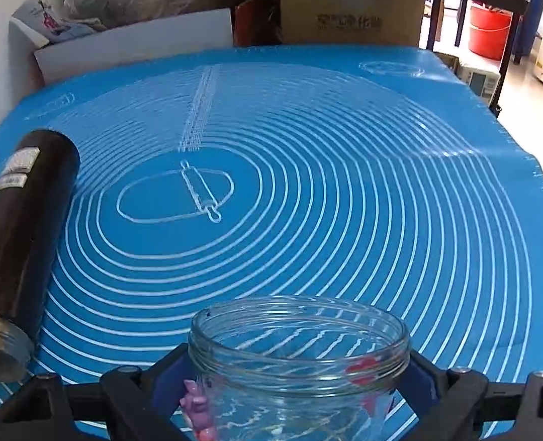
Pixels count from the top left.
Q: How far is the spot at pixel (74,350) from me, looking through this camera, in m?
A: 0.197 metres, roughly.
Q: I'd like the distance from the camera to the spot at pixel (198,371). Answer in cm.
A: I'd estimate 11.5 centimetres.
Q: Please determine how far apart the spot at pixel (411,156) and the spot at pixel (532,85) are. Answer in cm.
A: Just about 190.5 centimetres.
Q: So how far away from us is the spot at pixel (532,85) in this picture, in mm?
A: 1565 millimetres, roughly.
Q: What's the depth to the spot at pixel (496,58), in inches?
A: The depth is 69.8 inches.
